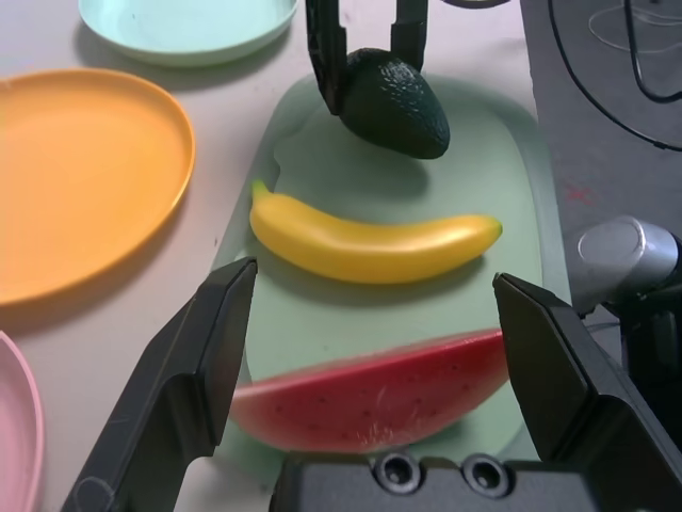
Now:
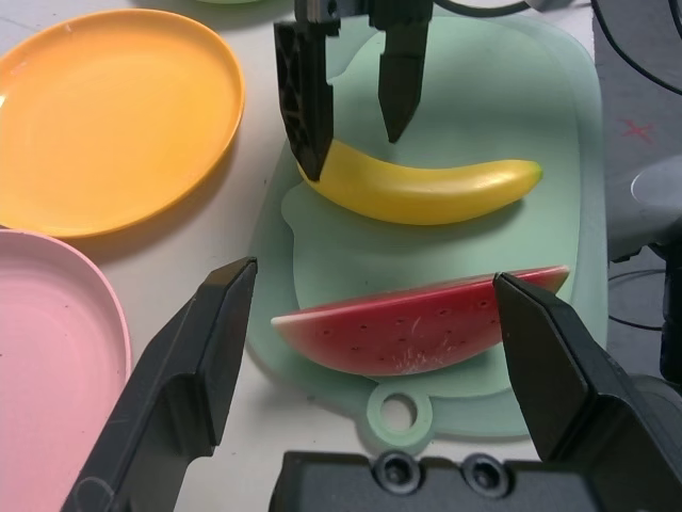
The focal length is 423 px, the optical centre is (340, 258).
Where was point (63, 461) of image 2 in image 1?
out of view
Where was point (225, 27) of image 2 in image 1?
[178, 88]
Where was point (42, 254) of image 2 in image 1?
out of view
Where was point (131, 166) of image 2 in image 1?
[66, 226]
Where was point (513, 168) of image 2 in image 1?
[473, 223]
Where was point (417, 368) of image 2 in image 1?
[385, 445]
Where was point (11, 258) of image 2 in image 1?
out of view
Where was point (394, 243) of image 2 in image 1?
[355, 304]
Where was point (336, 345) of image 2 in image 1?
[291, 423]
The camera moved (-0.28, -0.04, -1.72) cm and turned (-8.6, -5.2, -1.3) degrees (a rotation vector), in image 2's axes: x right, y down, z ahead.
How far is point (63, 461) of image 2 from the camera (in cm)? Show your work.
Same point in image 1: out of view, so can't triangulate
Estimated depth: about 20.7 cm
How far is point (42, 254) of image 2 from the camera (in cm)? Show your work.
Same point in image 1: out of view, so can't triangulate
Estimated depth: about 23.4 cm
